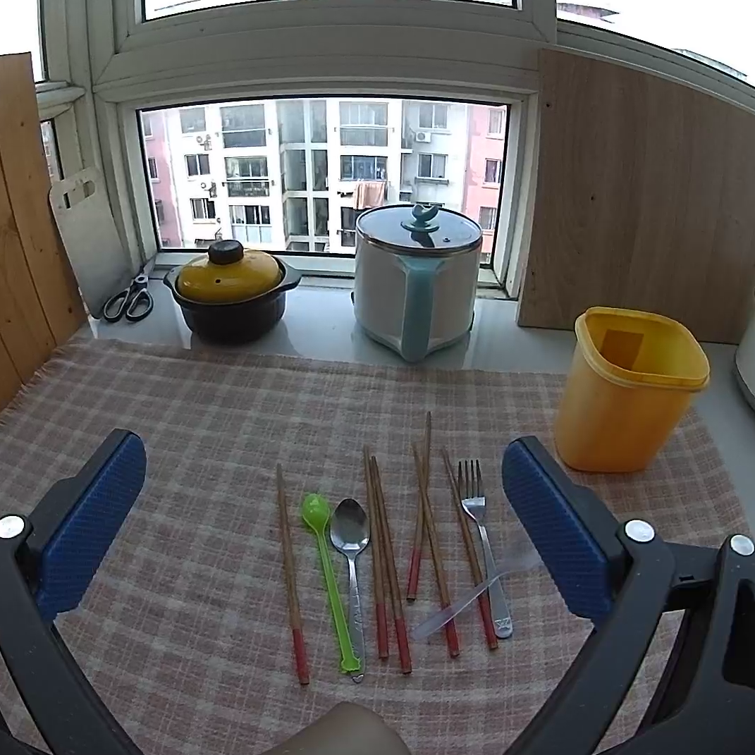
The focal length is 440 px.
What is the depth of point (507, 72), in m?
0.493
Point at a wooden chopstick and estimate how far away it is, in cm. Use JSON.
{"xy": [284, 522], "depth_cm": 35.2}
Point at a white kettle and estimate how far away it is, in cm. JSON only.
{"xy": [417, 254], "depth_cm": 48.4}
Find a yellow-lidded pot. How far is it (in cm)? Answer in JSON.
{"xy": [233, 273], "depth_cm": 56.0}
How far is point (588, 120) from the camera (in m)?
0.470
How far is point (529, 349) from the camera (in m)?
0.560
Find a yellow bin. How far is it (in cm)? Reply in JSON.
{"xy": [621, 385], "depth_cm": 29.8}
